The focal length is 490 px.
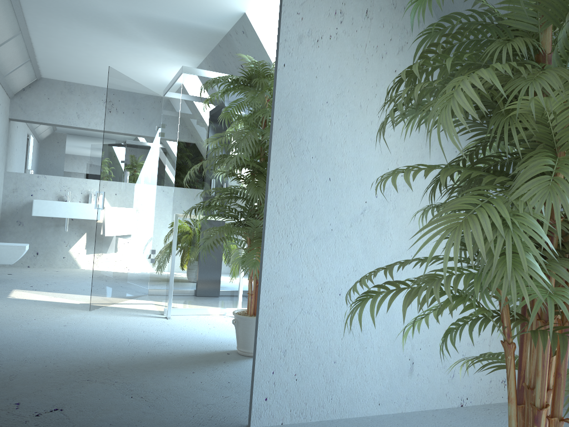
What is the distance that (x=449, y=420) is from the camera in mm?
2318

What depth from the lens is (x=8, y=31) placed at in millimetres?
1716

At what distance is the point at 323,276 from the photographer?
2.19 m

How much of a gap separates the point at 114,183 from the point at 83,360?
67cm

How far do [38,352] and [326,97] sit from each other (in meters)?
1.53

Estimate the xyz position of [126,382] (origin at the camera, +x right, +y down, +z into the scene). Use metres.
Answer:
(-0.61, 0.65, 1.89)

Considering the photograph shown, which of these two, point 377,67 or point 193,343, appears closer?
point 193,343

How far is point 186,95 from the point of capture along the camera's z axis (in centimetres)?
196

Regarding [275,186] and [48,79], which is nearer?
[48,79]

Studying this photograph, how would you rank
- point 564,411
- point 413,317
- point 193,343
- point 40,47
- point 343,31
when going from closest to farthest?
point 40,47
point 193,343
point 343,31
point 413,317
point 564,411

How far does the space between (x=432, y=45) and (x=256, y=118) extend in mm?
889

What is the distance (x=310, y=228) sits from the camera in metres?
2.16

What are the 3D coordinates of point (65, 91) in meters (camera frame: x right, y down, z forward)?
(-0.80, -0.44, 1.79)

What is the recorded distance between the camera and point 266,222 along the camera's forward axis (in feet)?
6.83

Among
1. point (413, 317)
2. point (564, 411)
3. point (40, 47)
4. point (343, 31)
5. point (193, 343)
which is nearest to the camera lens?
point (40, 47)

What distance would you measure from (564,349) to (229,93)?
58.9 inches

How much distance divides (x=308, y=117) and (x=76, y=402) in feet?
4.78

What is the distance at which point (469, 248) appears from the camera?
35.4 inches

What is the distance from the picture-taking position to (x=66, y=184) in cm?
180

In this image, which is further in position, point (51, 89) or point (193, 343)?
point (193, 343)

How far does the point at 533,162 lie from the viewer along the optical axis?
3.40 ft

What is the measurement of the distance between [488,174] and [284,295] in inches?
45.3

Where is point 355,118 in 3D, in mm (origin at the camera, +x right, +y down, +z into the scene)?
(325, -433, 2241)
